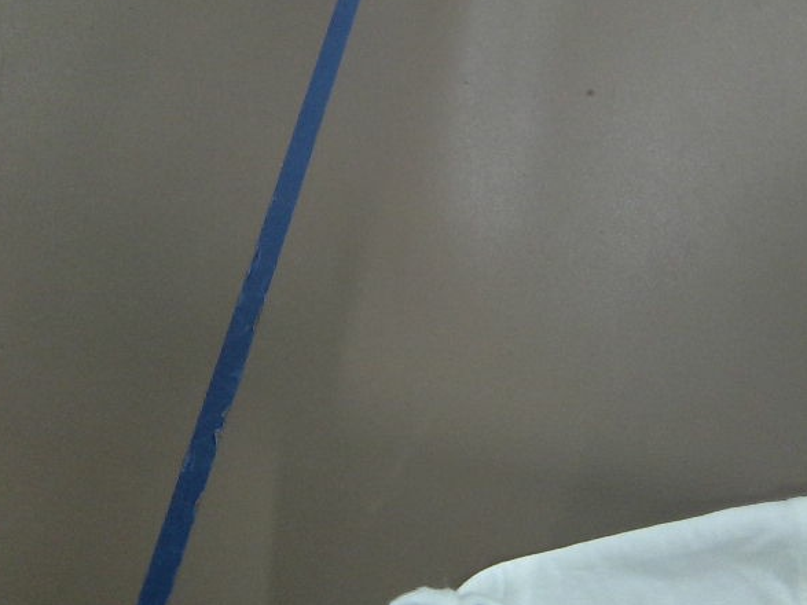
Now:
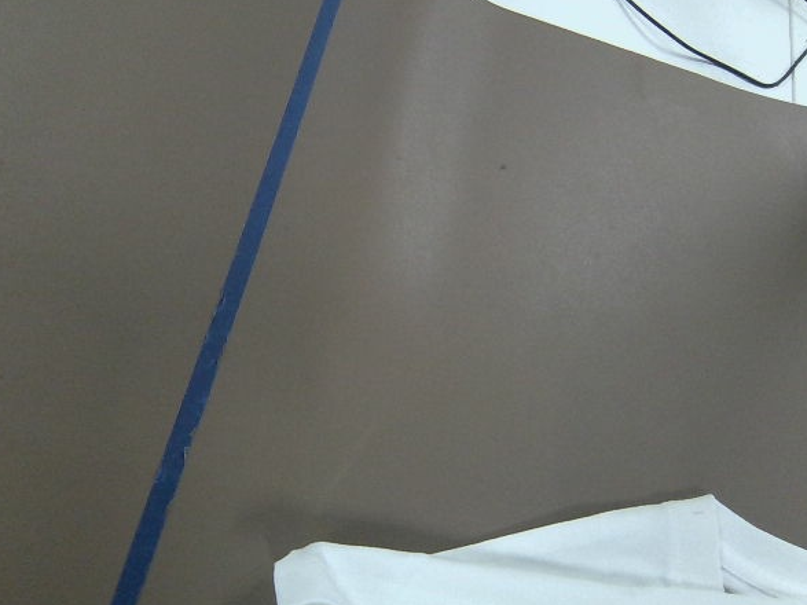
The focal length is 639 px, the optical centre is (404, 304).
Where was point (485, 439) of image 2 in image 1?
[574, 421]
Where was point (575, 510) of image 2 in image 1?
[684, 508]
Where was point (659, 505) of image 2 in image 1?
[784, 502]
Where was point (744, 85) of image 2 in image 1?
out of view
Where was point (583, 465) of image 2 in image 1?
[693, 453]
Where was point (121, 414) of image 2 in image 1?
[141, 391]
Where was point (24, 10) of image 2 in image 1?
out of view
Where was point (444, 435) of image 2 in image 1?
[524, 416]
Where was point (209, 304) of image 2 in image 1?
[242, 260]
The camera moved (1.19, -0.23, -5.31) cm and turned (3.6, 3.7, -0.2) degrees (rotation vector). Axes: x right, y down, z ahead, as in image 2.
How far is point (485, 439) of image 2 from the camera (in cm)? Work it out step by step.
Match in image 1: (574, 421)
Lens distortion: small
With the camera's turn undone = (574, 421) rotated by (-3.6, -3.7, 0.2) degrees = (532, 461)
Parallax in x = 532 - 485 = 47 px
Pixels from centre = 532 - 404 = 128 px
Depth = (focal length * move right - pixels from centre * move ahead) / parallax = (639 * 1.19 - 128 * (-5.31)) / 47 = (760.41 - (-679.68)) / 47 = 1440.09 / 47 = 30.6 cm
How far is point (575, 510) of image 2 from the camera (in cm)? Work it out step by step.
Match in image 1: (684, 508)
Lens distortion: small
With the camera's turn undone = (684, 508) rotated by (-3.6, -3.7, 0.2) degrees = (641, 548)
Parallax in x = 641 - 575 = 66 px
Pixels from centre = 641 - 404 = 237 px
Depth = (focal length * move right - pixels from centre * move ahead) / parallax = (639 * 1.19 - 237 * (-5.31)) / 66 = (760.41 - (-1258.47)) / 66 = 2018.88 / 66 = 30.6 cm
